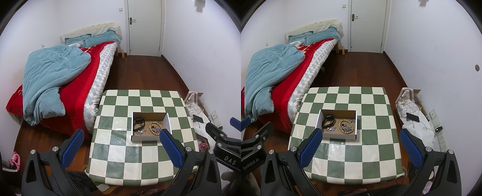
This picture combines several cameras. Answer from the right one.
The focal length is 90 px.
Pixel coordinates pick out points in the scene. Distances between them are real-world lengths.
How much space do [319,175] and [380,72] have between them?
1655 mm

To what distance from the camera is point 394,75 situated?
1588 millimetres

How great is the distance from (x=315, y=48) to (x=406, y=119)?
1.47 metres

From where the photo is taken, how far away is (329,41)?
1404 mm

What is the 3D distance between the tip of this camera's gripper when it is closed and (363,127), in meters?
0.34

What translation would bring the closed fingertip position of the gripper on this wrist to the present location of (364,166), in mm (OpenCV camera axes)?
(13, 241, 201)

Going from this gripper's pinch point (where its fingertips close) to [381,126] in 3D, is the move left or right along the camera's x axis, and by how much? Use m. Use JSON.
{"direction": "right", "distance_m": 0.104}

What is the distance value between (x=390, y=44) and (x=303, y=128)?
2.20 m

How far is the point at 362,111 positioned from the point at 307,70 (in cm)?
67.3

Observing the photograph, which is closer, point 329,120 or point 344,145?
point 344,145

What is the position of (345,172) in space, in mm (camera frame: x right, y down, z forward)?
(-66, 297, 309)

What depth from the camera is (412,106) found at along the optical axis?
0.88m

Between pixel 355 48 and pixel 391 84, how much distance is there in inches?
57.89

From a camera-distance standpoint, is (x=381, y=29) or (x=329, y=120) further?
(x=381, y=29)

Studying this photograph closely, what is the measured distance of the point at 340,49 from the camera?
212.1cm

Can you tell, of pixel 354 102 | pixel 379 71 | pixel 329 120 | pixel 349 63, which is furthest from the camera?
pixel 349 63

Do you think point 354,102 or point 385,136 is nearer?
point 385,136

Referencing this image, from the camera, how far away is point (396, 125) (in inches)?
36.97

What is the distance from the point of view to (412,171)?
598 millimetres

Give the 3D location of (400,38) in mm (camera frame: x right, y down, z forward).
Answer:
(693, -1115, 1249)

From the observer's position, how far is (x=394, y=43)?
1510mm

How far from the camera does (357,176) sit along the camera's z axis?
11.86 inches

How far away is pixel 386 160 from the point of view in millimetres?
351

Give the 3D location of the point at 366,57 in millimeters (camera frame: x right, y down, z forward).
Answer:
(131, -1047, 1996)

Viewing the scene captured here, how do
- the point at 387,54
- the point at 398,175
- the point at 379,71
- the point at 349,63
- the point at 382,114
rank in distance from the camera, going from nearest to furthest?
the point at 398,175, the point at 382,114, the point at 379,71, the point at 349,63, the point at 387,54

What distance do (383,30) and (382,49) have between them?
1.823ft

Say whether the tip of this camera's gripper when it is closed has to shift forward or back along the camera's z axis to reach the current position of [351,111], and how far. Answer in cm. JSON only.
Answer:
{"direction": "forward", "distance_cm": 30.7}
